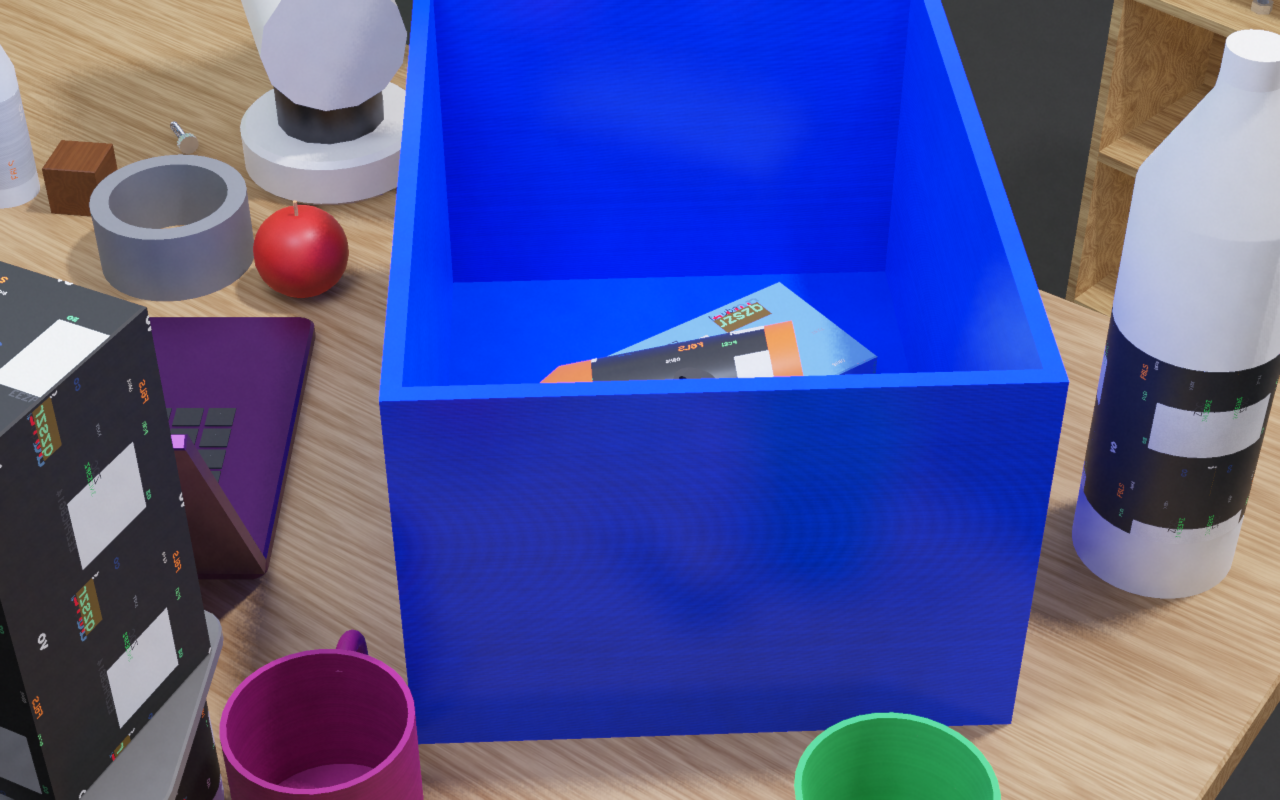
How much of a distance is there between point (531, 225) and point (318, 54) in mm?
185

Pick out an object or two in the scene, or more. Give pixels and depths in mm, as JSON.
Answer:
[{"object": "bottle", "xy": [1190, 342], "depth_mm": 990}]

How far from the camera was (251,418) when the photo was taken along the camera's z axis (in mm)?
1194

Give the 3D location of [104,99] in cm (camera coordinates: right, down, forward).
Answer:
(-39.5, -22.2, 150.1)

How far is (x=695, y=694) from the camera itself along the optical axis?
3.281ft

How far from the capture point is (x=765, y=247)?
1.309 metres

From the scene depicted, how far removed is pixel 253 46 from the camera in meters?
1.563

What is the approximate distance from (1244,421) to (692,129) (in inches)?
15.63

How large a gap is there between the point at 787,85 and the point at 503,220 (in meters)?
0.199

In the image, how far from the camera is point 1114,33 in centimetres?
219.0

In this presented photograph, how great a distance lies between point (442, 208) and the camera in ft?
4.007

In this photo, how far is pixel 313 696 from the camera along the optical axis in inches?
38.06

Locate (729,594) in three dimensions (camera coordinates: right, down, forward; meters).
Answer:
(0.042, 0.092, 0.958)

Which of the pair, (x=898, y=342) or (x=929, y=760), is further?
(x=898, y=342)

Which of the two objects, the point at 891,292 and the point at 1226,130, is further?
the point at 891,292

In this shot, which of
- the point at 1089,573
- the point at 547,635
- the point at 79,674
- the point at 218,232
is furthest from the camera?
the point at 218,232

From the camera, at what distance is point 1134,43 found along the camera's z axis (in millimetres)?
2224

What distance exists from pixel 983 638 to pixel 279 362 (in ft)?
1.576
